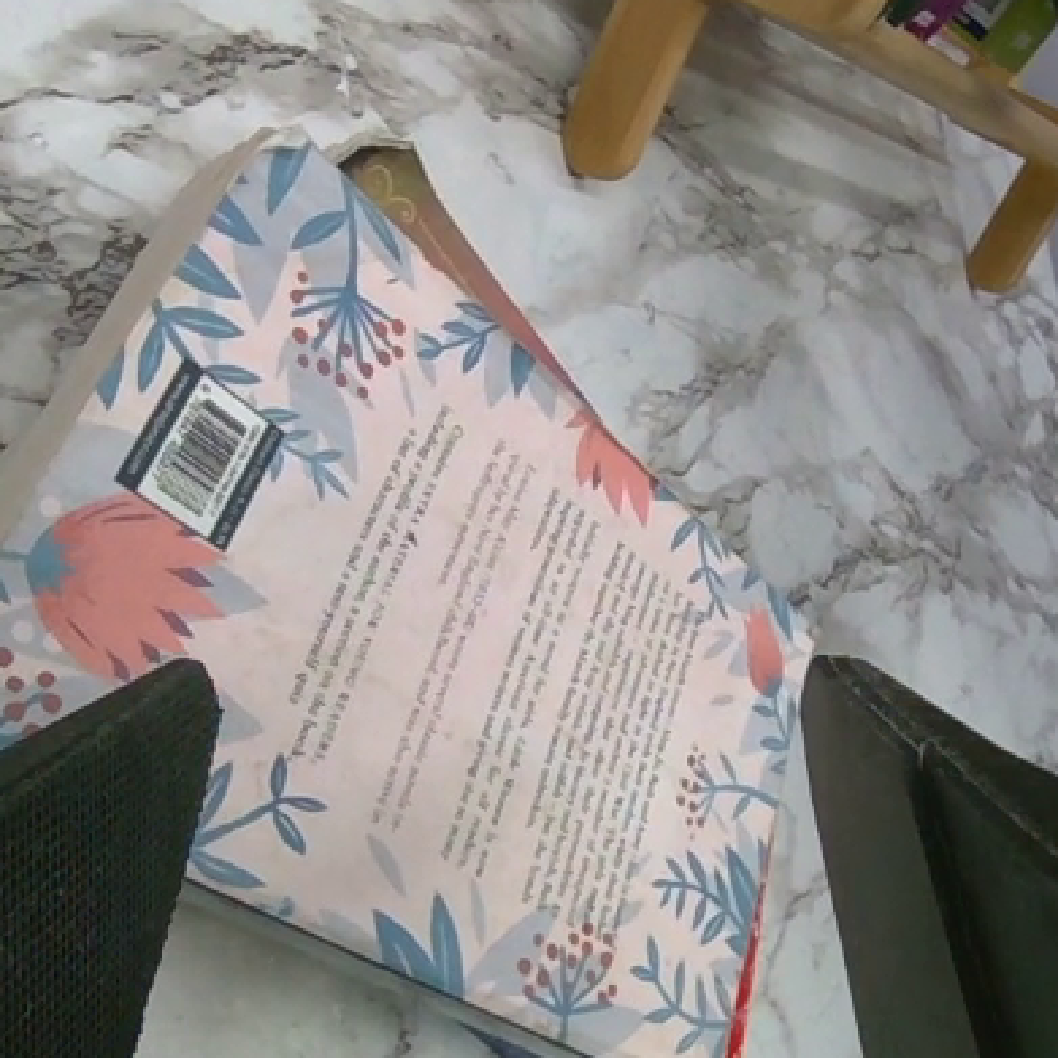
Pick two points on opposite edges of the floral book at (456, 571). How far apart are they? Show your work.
Physical size ≈ 13.1 cm
Opposite edges: (285, 929), (558, 360)
Size in the image = √((558 − 285)² + (929 − 360)²) = 631 px
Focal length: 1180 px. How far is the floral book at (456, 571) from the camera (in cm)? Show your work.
Distance from the camera = focal length × physical size ÷ size in the image = 1180 × 13.1 ÷ 631 = 24.5 cm
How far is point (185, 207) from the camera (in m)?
0.223
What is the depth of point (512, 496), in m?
0.254
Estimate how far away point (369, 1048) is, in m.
0.284
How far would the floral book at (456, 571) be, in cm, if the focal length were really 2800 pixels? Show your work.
Distance from the camera = focal length × physical size ÷ size in the image = 2800 × 13.1 ÷ 631 = 58.1 cm
